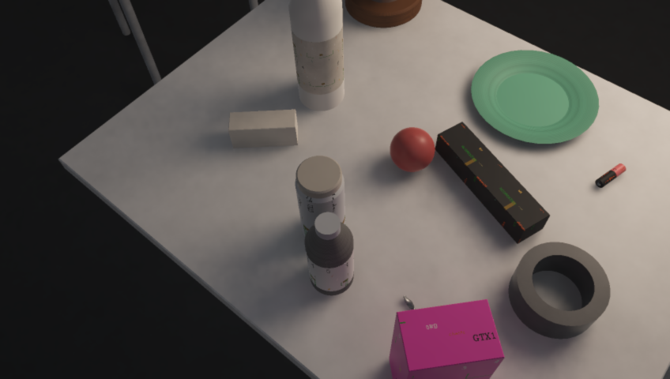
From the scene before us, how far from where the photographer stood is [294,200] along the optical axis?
86.0 cm

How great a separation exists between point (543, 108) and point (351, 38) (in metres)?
0.353

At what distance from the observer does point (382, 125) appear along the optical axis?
36.72 inches

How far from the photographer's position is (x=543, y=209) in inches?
31.24

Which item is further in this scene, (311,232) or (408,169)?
(408,169)

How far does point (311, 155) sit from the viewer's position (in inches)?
35.61

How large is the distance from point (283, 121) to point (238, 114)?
7.3 cm

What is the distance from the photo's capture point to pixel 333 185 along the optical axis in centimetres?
70.3

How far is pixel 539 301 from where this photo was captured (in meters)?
0.714

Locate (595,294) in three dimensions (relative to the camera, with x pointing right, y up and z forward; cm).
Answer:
(32.2, -13.0, 71.6)

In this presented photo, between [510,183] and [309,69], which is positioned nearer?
[510,183]

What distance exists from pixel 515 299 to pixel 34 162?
1.647 metres

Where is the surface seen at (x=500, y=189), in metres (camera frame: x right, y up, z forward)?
(0.232, -0.001, 0.813)

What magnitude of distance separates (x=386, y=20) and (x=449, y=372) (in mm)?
665

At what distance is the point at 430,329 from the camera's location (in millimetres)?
580

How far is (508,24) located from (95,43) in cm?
152.3

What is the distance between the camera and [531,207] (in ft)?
2.612

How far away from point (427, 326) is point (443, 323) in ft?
0.056

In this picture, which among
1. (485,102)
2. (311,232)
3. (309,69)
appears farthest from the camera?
(485,102)

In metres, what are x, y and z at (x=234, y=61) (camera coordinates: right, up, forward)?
(-0.177, 0.226, 1.021)

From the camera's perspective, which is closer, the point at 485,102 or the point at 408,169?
the point at 408,169

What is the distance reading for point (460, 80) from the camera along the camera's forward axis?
3.213ft

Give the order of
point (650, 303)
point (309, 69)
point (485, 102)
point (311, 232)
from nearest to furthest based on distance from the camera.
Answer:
point (311, 232) → point (650, 303) → point (309, 69) → point (485, 102)
